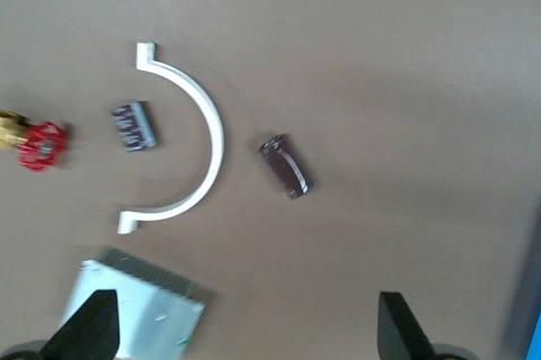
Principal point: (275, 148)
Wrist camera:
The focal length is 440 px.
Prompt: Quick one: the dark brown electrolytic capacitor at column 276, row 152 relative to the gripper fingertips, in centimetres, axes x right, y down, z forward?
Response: 1.1, -5.9, 28.3

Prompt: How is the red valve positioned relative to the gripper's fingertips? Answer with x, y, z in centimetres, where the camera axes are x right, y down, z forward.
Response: -21.6, -6.2, 26.3

